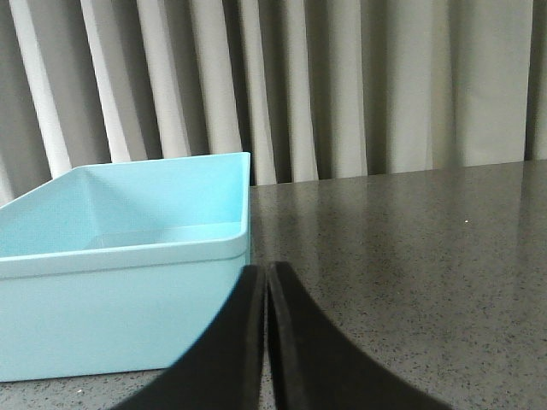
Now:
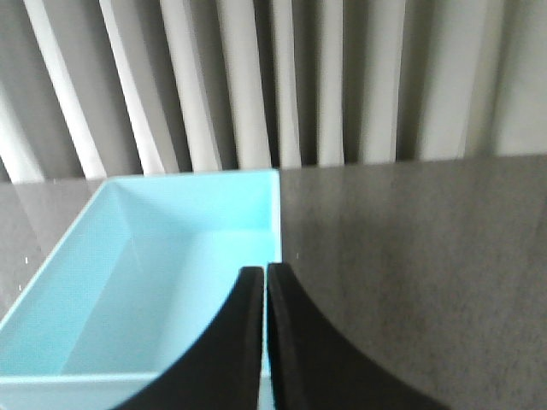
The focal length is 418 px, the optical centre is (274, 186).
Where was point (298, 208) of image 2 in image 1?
[272, 206]
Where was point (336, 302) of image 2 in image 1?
[310, 261]
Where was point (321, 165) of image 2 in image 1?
[296, 180]
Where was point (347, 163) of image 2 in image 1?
[321, 179]
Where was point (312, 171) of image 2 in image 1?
[287, 184]
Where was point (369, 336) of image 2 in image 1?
[345, 281]
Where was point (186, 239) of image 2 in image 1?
[155, 230]
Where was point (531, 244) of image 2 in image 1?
[504, 215]
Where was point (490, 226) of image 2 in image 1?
[462, 206]
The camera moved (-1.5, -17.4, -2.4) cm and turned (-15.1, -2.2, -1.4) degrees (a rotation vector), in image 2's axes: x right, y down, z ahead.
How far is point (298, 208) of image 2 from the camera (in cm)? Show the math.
Same point in image 1: (272, 206)
Lens distortion: small
With the camera's turn undone = (272, 206) rotated by (15.1, 2.2, 1.4) degrees = (289, 95)
Disparity in y = 95 - 208 = -113 px
Pixels from centre = 95 - 186 = -91 px
Depth = (focal length * move down - pixels from centre * move ahead) / disparity = (418 * (-17.4) - (-91) * (-2.4)) / (-113) = (-7273.2 - 218.4) / (-113) = -7491.6 / (-113) = 66.3 cm
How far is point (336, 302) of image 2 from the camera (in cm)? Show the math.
Same point in image 1: (310, 261)
Lens distortion: small
With the camera's turn undone = (310, 261) rotated by (15.1, 2.2, 1.4) degrees = (325, 151)
Disparity in y = 151 - 302 = -151 px
Pixels from centre = 151 - 186 = -35 px
Depth = (focal length * move down - pixels from centre * move ahead) / disparity = (418 * (-17.4) - (-35) * (-2.4)) / (-151) = (-7273.2 - 84) / (-151) = -7357.2 / (-151) = 48.7 cm
